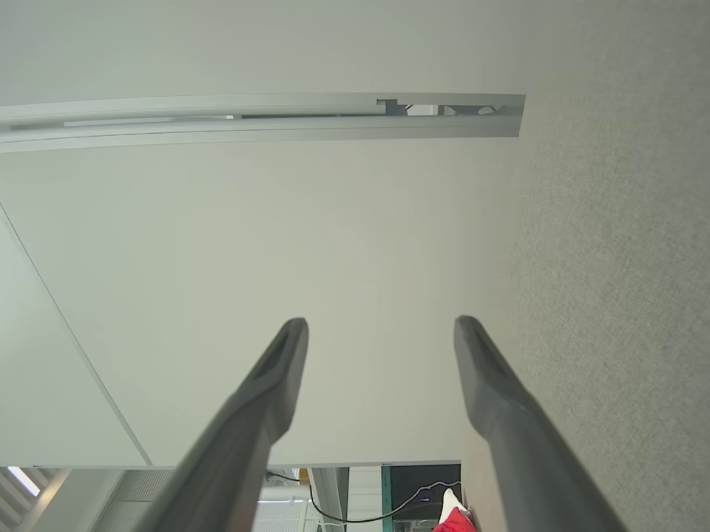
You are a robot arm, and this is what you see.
d(the spot at pixel (65, 274), the spot at pixel (137, 38)) (m) ... 0.523
distance between the spot at pixel (271, 427) and the spot at pixel (7, 282) (m) ... 1.027
farther of the spot at pixel (38, 304) and the spot at pixel (137, 38) ... spot at pixel (38, 304)
camera range to the spot at pixel (7, 282) (m) ... 0.798
distance camera to the spot at pixel (203, 228) (m) ... 0.748
